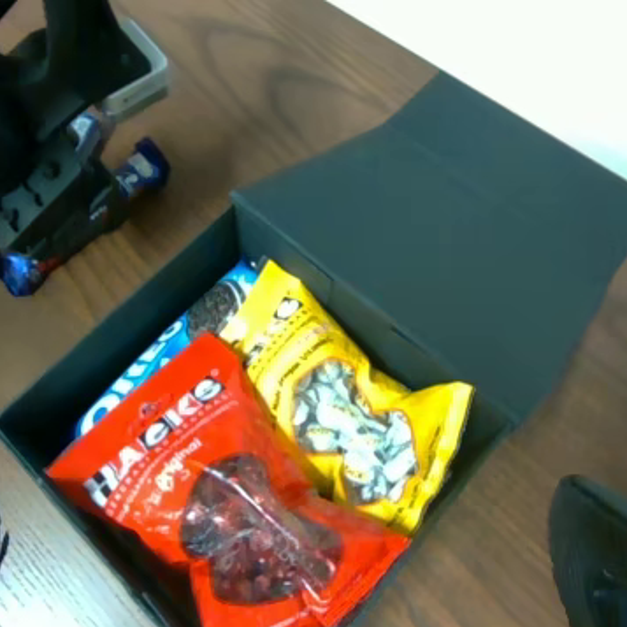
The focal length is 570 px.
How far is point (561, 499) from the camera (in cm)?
9.0
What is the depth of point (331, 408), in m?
0.31
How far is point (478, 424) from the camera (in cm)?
29.0
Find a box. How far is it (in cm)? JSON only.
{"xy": [455, 230], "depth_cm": 37.2}
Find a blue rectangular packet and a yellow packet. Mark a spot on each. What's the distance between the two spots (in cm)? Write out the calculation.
Blue rectangular packet: pixel (213, 308), depth ≈ 34.5 cm
Yellow packet: pixel (373, 431), depth ≈ 30.5 cm
Difference across the image ≈ 11.1 cm
Depth difference = 34.5 - 30.5 = 4.0 cm
Straight-line distance = √(difference across the image² + depth difference²) = √(11.1² + 4.0²) = 11.8 cm
